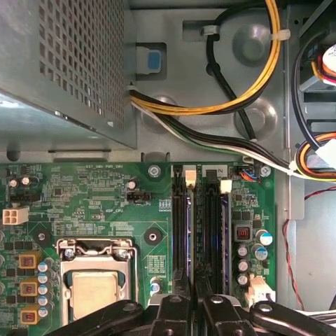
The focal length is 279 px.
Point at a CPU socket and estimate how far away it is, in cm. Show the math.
Location: (94, 281)
Edges: (60, 281), (137, 276)
Size in pixels = √((137 − 60)² + (281 − 276)²) = 77 px
Physical size ≈ 5.0 cm
Distance = focal length × physical size / size in pixels = 279 × 5.0 / 77 = 18.1 cm
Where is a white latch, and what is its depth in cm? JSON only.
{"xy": [188, 171], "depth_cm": 16.6}
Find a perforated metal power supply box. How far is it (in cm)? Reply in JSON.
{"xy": [56, 63], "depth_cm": 7.0}
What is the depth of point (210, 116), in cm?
19.2
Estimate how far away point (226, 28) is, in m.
0.192
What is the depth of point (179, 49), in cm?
19.4
